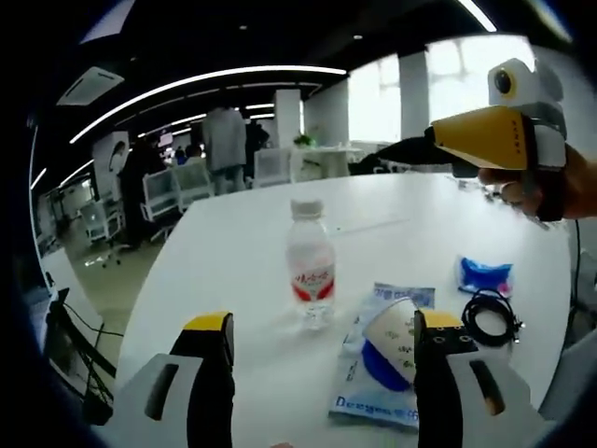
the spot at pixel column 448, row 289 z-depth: 0.29m
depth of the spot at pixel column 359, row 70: 3.17m
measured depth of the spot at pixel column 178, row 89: 2.73m
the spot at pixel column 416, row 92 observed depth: 2.24m
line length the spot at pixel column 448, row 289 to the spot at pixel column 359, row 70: 4.61m
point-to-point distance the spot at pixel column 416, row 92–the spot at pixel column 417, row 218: 2.94m
